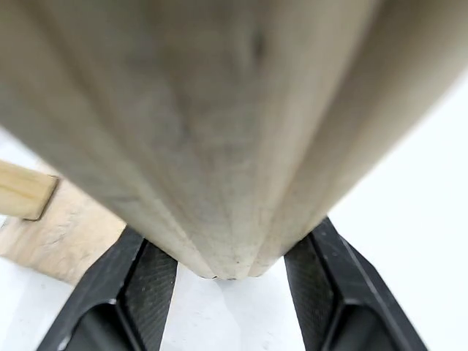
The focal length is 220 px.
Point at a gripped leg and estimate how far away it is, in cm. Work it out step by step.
Location: (220, 131)
Endpoints: (19, 139), (398, 139)
Size in pixels = 398 - 19 = 379 px
Physical size: about 6.7 cm
Distance = focal length * physical size / size in pixels = 220 * 6.7 / 379 = 3.9 cm
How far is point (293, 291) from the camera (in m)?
0.074
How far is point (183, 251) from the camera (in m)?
0.072
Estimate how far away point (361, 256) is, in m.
0.061
